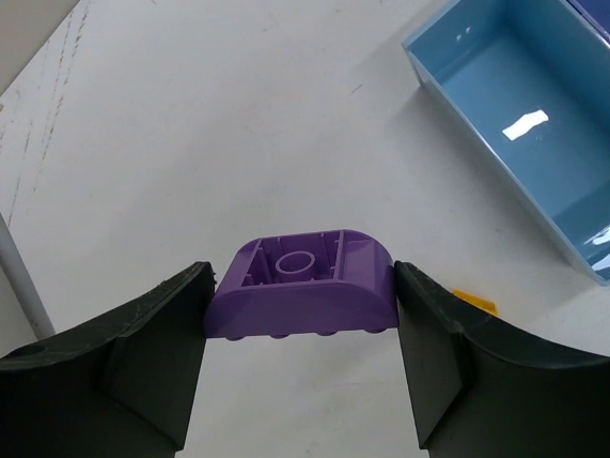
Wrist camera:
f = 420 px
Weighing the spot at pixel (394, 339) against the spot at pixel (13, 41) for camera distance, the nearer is the spot at pixel (394, 339).
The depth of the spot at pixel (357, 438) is 32.1 cm.
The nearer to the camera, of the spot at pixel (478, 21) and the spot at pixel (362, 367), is the spot at pixel (478, 21).
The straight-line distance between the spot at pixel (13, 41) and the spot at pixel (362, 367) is 47.3 cm.
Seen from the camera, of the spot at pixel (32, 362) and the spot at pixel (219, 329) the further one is the spot at pixel (219, 329).
